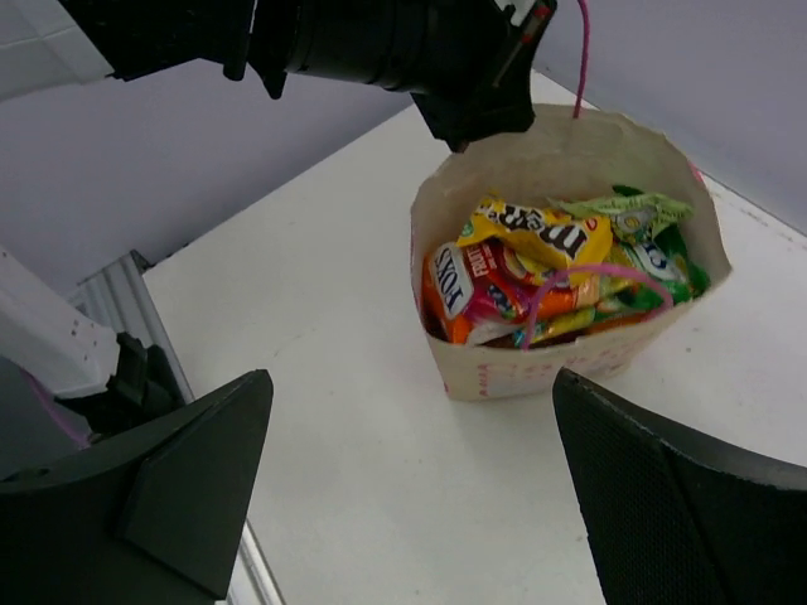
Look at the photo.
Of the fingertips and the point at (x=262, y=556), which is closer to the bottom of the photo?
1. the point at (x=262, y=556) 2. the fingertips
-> 1
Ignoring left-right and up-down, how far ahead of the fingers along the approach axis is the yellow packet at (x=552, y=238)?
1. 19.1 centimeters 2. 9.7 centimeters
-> 1
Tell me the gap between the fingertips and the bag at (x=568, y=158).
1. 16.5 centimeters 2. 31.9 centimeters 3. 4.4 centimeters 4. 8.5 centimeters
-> 2
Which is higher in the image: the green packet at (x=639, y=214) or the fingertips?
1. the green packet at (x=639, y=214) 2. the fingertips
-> 1
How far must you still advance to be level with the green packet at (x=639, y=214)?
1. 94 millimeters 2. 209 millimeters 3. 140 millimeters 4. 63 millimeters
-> 2
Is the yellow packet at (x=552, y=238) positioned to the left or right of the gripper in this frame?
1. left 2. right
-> 2
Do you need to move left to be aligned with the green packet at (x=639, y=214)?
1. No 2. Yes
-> 1
